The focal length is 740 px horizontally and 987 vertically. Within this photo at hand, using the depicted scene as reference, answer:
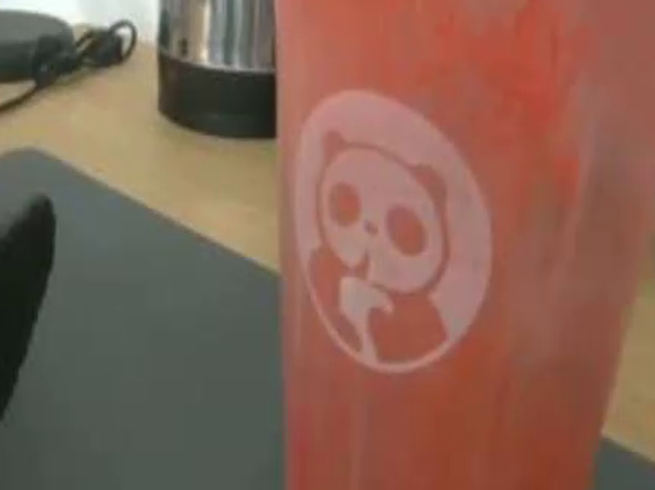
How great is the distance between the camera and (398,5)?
102 millimetres

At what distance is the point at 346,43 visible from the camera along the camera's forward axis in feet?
0.36

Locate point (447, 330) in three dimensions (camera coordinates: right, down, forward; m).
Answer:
(0.019, 0.010, 0.117)

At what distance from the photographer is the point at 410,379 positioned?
122mm

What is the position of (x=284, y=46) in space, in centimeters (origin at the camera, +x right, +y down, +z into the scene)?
(-0.8, -2.6, 12.9)

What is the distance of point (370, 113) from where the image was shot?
11.1 cm

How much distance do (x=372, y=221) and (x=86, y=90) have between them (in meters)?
0.60

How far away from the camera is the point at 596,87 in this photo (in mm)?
103

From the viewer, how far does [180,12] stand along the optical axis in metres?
0.59

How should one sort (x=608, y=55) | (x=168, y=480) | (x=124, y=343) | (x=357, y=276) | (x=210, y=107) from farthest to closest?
(x=210, y=107) → (x=124, y=343) → (x=168, y=480) → (x=357, y=276) → (x=608, y=55)

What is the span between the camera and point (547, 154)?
0.342ft

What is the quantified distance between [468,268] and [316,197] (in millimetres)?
28

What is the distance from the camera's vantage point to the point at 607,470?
30.0 cm

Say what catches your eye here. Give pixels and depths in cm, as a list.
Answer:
- red drink cup (460, 251): 11.1 cm

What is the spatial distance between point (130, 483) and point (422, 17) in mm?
209

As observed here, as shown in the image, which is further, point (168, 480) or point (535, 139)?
point (168, 480)

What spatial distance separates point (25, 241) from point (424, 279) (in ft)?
0.20
